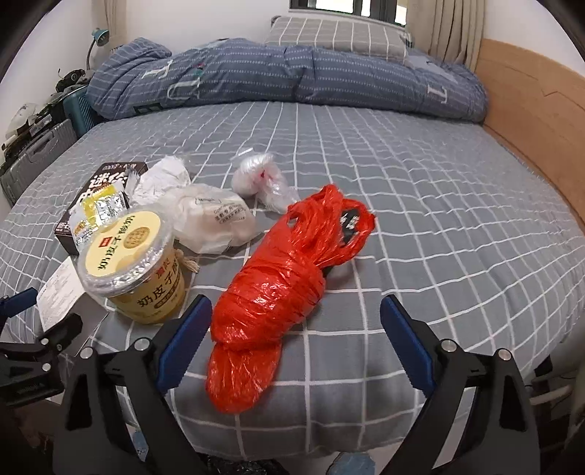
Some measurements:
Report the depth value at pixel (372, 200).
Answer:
28.5 cm
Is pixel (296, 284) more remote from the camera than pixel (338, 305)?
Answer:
no
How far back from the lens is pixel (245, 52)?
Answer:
55.6 cm
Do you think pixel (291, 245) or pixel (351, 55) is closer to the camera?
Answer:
pixel (291, 245)
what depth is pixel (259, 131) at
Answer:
45.6 cm
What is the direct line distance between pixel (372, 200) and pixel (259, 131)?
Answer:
31.3 cm
